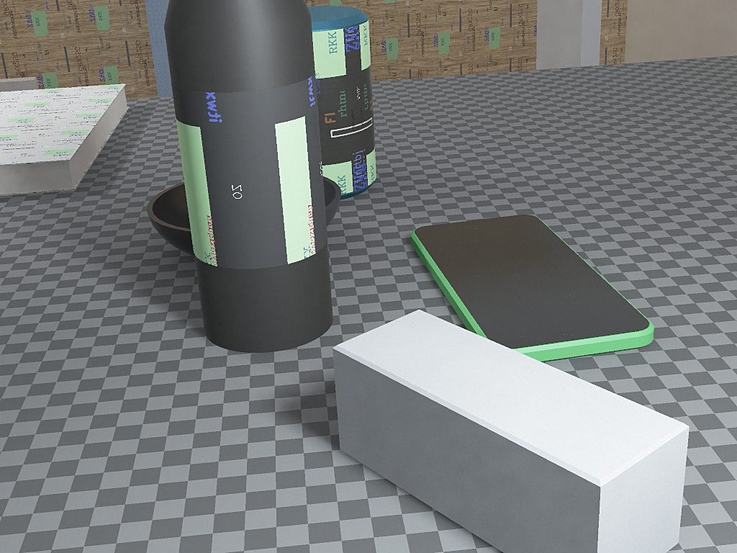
How far is the phone at column 528, row 289 from me, looking through this camera? Tell me briefly.
Somewhere near 45.3 centimeters.
Find the difference in distance from the camera, the spot at pixel column 215, row 181 versus the block at column 509, row 441. Tell me briefly.
Around 11.9 centimeters, I think.
What's the depth to the spot at pixel column 50, row 315? Tell me briefly.
Somewhere near 47.2 centimeters.
Which is closer: the spot at pixel column 625, row 389, the spot at pixel column 483, row 491? Tell me briefly.
the spot at pixel column 483, row 491
Tell me how far it is between the block at column 509, row 441 and the phone at column 528, row 289. Tell me briefly.
My estimate is 18.3 centimeters.
At what distance from the camera does the spot at pixel column 686, row 495 appear? Tell me briefly.
31.8 centimeters or so.
